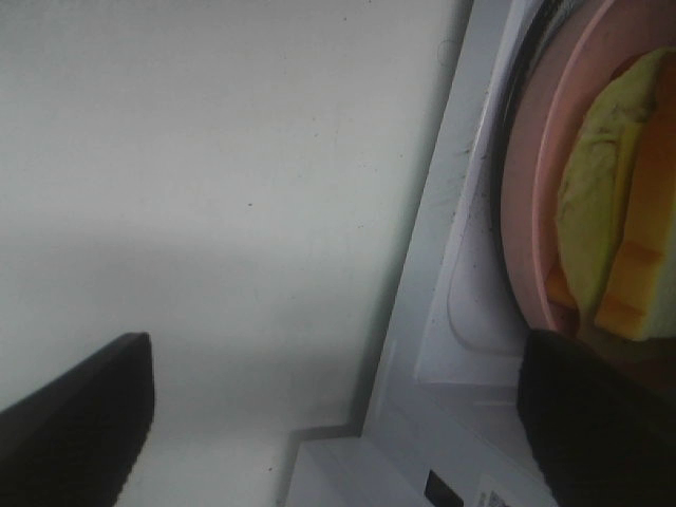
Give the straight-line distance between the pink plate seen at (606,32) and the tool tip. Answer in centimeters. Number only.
21.2
